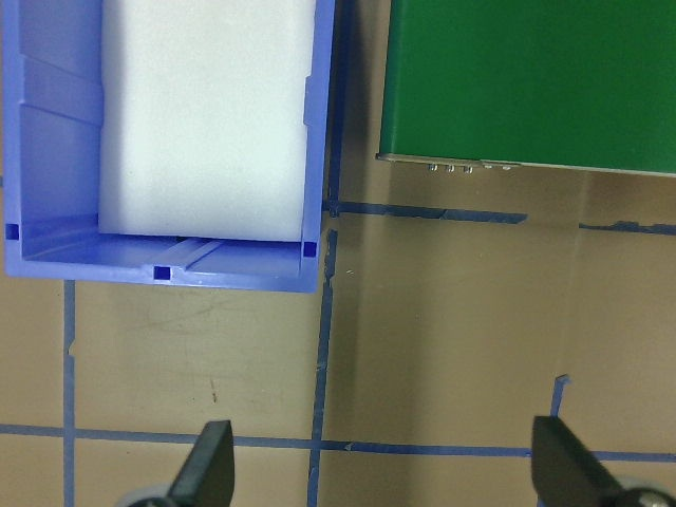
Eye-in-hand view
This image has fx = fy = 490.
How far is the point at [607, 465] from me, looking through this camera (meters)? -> 0.501 meters.
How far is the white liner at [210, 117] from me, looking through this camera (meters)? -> 0.411 meters.
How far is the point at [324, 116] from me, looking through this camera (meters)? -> 0.314 meters.
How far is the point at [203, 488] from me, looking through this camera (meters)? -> 0.111 meters.
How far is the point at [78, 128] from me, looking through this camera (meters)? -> 0.374 meters.
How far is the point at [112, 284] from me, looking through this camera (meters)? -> 0.458 meters.
